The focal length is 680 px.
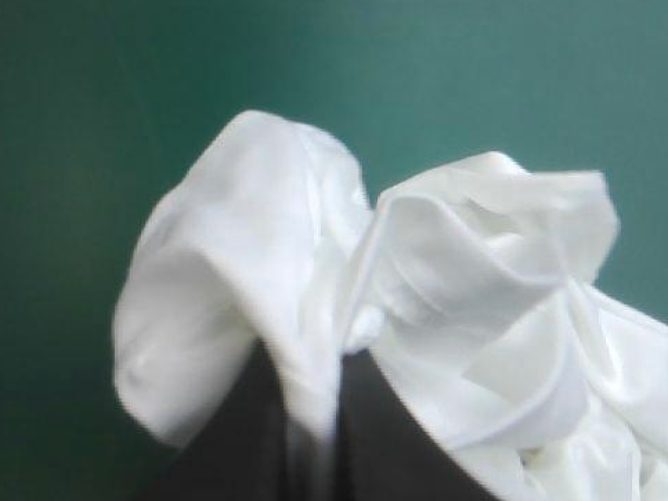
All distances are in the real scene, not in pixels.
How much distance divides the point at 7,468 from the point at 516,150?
327 mm

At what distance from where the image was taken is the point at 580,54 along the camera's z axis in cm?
45.1

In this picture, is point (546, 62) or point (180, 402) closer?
point (180, 402)

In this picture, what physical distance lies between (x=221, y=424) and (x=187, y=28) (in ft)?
1.354

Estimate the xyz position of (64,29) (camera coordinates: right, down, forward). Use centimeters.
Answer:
(-18.2, -14.9, 44.9)

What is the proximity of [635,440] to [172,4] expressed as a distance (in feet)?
1.247

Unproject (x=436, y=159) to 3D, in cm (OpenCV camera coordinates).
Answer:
(6.2, -5.5, 41.5)

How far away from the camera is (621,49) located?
45.3 cm

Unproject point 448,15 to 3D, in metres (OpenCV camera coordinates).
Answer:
(0.079, -0.161, 0.463)

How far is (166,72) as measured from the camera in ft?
1.432

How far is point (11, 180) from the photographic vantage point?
0.401 m

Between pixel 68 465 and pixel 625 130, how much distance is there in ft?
1.203

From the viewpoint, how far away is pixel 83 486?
33.6cm

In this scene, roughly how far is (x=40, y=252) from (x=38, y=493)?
4.99 inches

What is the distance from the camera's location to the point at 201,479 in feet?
0.246

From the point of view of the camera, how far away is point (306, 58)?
1.457ft

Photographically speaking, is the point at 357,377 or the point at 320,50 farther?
the point at 320,50

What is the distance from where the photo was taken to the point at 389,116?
1.399 feet

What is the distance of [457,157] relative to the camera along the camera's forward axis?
41.6 centimetres

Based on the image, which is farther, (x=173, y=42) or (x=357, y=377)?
(x=173, y=42)

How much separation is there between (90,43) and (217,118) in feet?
0.353
